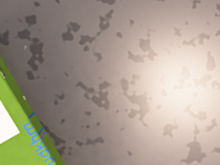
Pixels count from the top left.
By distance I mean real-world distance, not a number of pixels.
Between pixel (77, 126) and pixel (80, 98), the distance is 19 mm.
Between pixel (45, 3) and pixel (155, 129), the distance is 112 mm.
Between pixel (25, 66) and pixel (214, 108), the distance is 133 mm.
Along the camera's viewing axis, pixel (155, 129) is 191 mm out.
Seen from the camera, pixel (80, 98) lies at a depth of 185 mm.
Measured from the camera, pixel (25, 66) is 180 mm away.
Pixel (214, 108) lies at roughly 195 mm from the camera.
